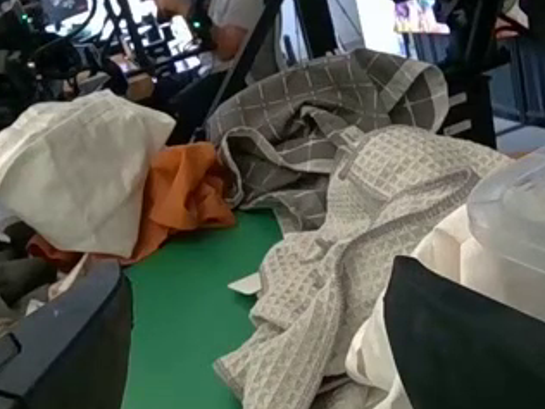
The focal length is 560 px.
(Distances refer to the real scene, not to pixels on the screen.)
The Euclidean distance from the point at (x=211, y=233) to the point at (x=192, y=270) measures 9.5 centimeters.
In camera coordinates, the point at (x=192, y=270) has a depth of 51.3 centimeters.
Seen from the camera, the point at (x=21, y=78) lies at a depth of 57.2 centimeters.
